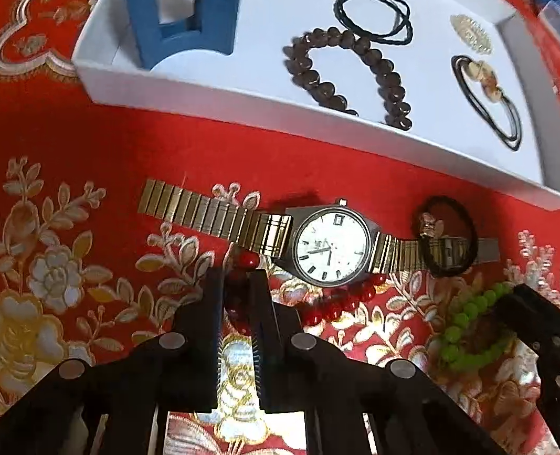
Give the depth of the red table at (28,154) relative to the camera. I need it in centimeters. 10.7 centimeters
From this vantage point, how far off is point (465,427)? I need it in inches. 2.0 inches
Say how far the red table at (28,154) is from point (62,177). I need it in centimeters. 2.3 centimeters
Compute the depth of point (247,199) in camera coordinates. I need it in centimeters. 12.9 centimeters
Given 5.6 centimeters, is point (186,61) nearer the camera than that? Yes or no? no
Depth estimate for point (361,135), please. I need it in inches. 5.2 inches
